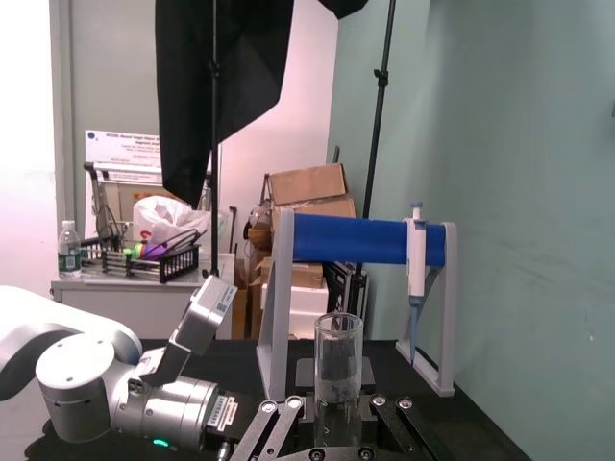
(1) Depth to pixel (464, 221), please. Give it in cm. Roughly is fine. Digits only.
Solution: 111
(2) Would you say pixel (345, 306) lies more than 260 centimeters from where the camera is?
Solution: no
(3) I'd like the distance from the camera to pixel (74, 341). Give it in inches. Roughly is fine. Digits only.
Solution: 13
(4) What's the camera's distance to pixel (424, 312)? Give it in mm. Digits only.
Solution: 1304
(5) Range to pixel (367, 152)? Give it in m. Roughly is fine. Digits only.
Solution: 1.94
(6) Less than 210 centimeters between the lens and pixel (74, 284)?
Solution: yes
